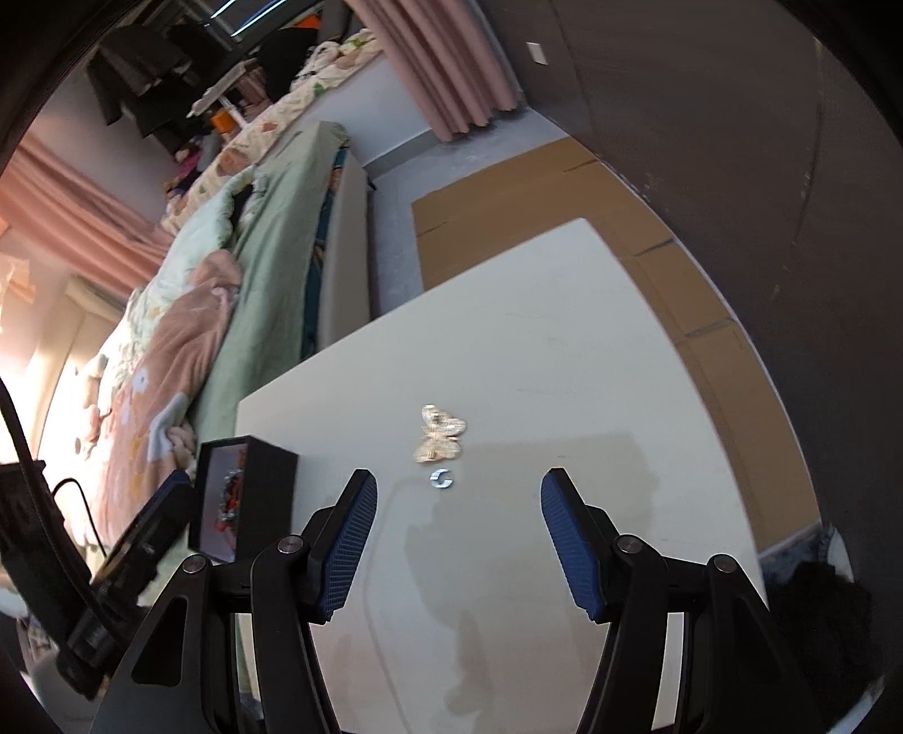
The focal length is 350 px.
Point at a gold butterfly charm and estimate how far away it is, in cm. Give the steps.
Position in the image: (443, 429)
Edge pixels: (437, 460), (445, 411)
Size in the image = sqrt((445 - 437)^2 + (460 - 411)^2) = 50 px
Real size ≈ 3.5 cm
Depth = focal length * real size / size in the image = 350 * 3.5 / 50 = 24.5 cm
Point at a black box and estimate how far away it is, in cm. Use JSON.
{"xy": [246, 477], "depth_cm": 24.1}
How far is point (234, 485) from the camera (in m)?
0.294
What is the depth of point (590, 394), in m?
0.206
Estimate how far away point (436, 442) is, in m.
0.243
